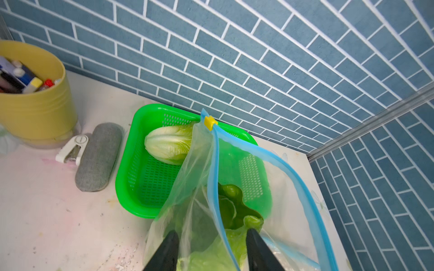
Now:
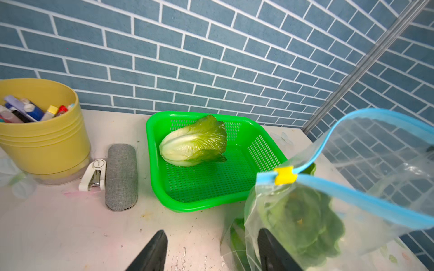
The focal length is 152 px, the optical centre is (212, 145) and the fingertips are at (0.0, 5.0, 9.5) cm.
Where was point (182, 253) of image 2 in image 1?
[133, 248]
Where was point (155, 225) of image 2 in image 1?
[117, 213]
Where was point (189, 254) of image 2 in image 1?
[139, 251]
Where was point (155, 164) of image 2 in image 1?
[127, 159]
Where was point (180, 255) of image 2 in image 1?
[130, 249]
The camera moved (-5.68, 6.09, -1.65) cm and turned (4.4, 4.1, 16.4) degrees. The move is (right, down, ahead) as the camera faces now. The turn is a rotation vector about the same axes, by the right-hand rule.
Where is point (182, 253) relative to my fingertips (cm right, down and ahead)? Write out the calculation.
Same point in image 1: (133, 248)
Lens distortion: small
With the camera's turn undone = (133, 248) rotated by (-4.4, -4.1, -16.4) degrees = (151, 292)
Shift in y = 292 - 253 = 39 px
Pixels from centre = 292 - 145 = 147 px
Depth = (focal length × move down - pixels from centre × move ahead) / shift = (152 × 6.09 - 147 × (-1.65)) / 39 = (925.68 - (-242.55)) / 39 = 1168.23 / 39 = 30.0 cm
Right of the camera ≈ -5.8 cm
Down from the camera ≈ 20.0 cm
From the fingertips = (right, down, depth) - fingertips = (-5.8, 20.0, 30.0) - (0.0, 5.0, 9.5) = (-5.8, 15.0, 20.5) cm
Would closing now pinch that exact spot? no
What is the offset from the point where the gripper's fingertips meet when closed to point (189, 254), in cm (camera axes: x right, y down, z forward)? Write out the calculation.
Same point in image 1: (139, 251)
Lens distortion: small
With the camera's turn undone = (139, 251) rotated by (-4.4, -4.1, -16.4) degrees = (158, 293)
Shift in y = 293 - 254 = 39 px
Pixels from centre = 293 - 145 = 148 px
Depth = (focal length × move down - pixels from centre × move ahead) / shift = (152 × 6.09 - 148 × (-1.65)) / 39 = (925.68 - (-244.2)) / 39 = 1169.88 / 39 = 30.0 cm
Right of the camera ≈ -4.4 cm
Down from the camera ≈ 20.2 cm
From the fingertips = (right, down, depth) - fingertips = (-4.4, 20.2, 30.0) - (0.0, 5.0, 9.5) = (-4.4, 15.2, 20.5) cm
Would closing now pinch that exact spot? no
